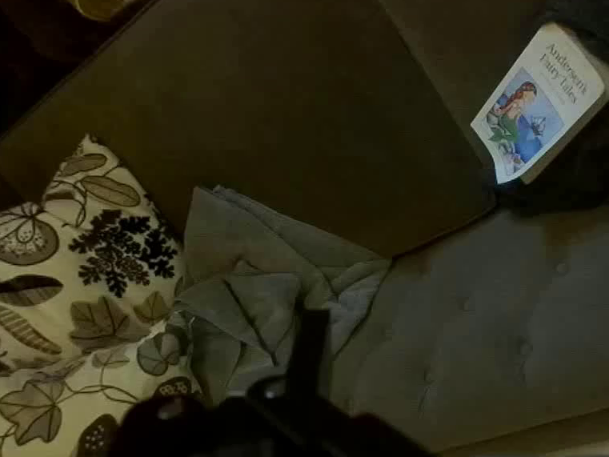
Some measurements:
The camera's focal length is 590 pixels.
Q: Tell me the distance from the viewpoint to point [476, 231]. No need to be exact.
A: 0.99 metres
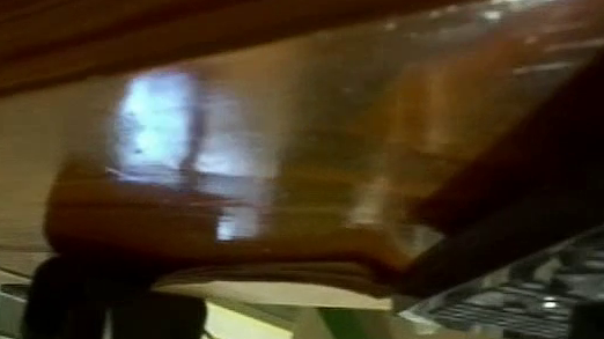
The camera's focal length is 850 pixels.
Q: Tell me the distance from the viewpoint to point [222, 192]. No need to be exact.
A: 0.27 metres
